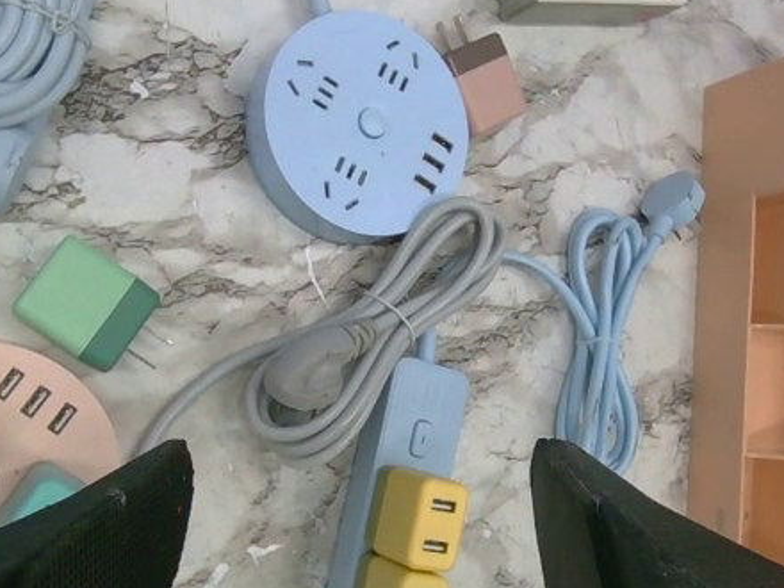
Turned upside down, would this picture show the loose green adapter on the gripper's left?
no
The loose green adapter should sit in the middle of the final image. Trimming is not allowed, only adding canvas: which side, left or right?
left
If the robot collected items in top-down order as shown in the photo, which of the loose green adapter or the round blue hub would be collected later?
the loose green adapter
